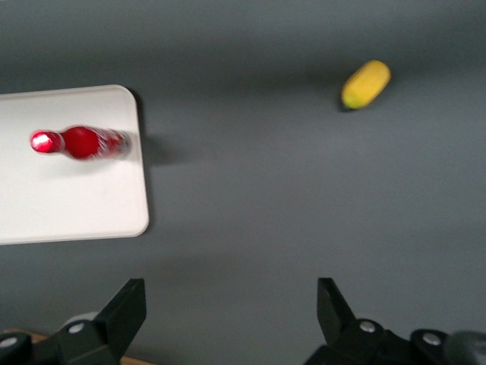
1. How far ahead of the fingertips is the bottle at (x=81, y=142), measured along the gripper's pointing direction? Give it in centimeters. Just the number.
24.3
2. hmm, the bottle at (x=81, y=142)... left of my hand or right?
left
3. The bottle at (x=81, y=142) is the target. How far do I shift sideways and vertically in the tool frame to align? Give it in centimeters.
left 21.2; up 7.6
